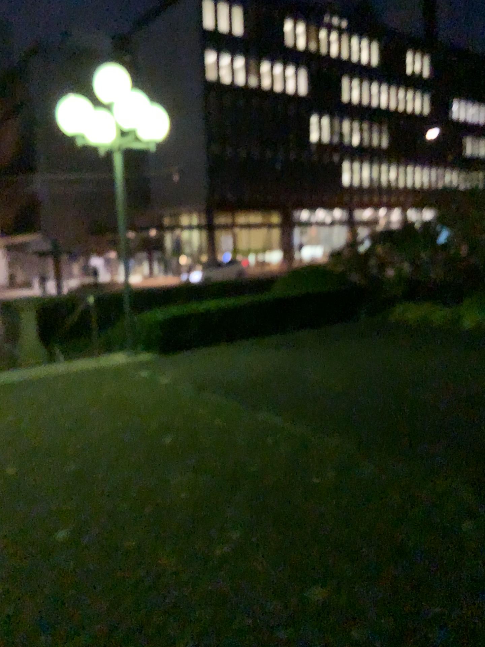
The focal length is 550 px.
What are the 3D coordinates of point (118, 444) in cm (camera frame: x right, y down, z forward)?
(-100, 105, 449)

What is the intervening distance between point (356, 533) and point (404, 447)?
1364mm

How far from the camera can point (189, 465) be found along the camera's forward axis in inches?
157

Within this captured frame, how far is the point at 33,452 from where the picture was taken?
439cm

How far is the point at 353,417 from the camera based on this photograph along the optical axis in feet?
16.1

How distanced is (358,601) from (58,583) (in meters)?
1.41

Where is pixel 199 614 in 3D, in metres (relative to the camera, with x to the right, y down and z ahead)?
(-0.18, 1.28, 2.36)

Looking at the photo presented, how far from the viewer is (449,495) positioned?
3246 millimetres

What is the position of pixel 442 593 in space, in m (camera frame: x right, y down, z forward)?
(0.89, 1.22, 2.42)

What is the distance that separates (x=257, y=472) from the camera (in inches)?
150

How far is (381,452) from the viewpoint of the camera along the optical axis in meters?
4.07

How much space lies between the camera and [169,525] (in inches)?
122

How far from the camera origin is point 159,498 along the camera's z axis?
3.47 m

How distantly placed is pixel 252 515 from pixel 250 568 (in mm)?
523

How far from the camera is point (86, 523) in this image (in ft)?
10.5
